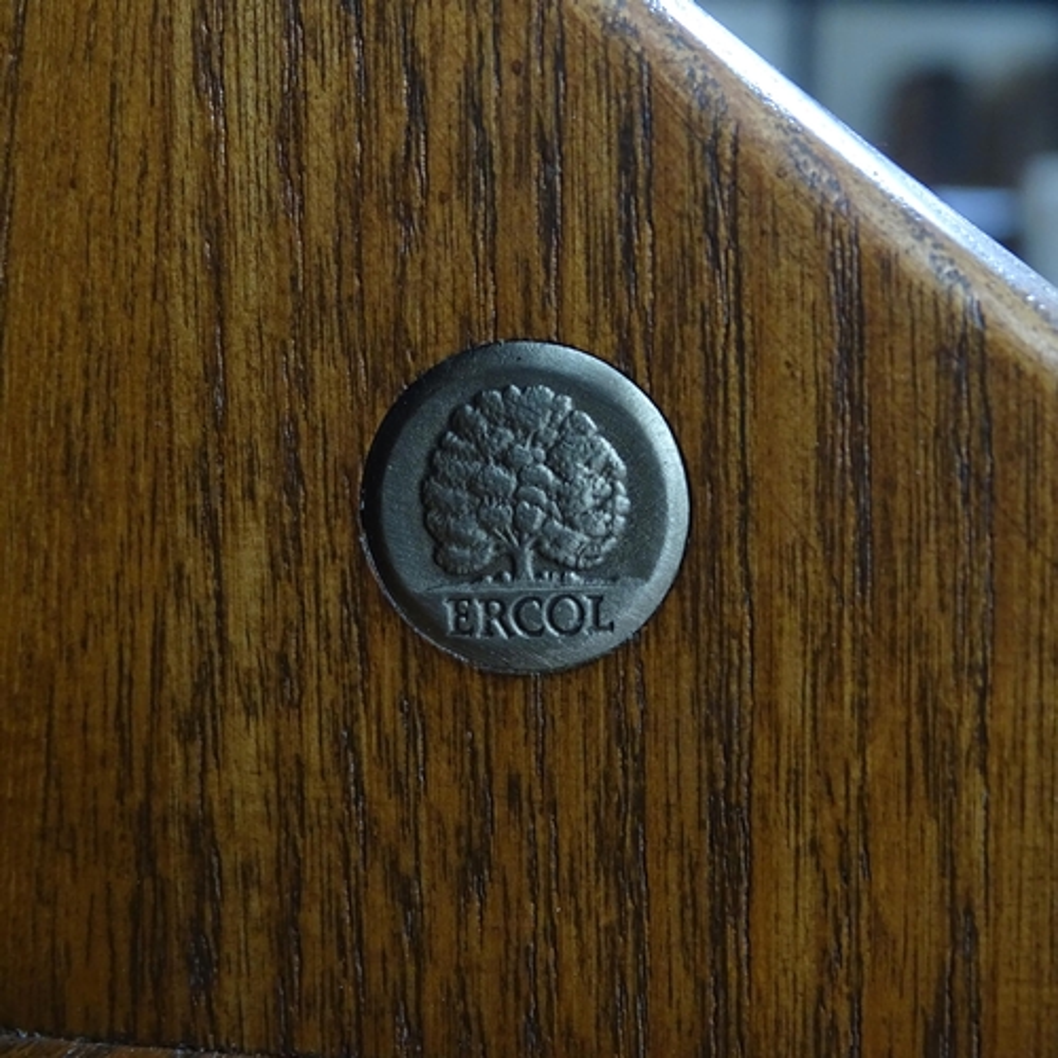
**Quick sanity check: the circular metal badge more than 0.21 metres out from the camera? Reply YES or NO.**
NO.

**Estimate the camera's range to the spot at pixel (202, 206). Reply in plain English.**
Looking through the camera, the spot at pixel (202, 206) is about 0.134 metres away.

**Work out how far the spot at pixel (582, 434) is from the camera's viewpoint. Reply in plain English.**
The camera is separated from the spot at pixel (582, 434) by 0.131 metres.

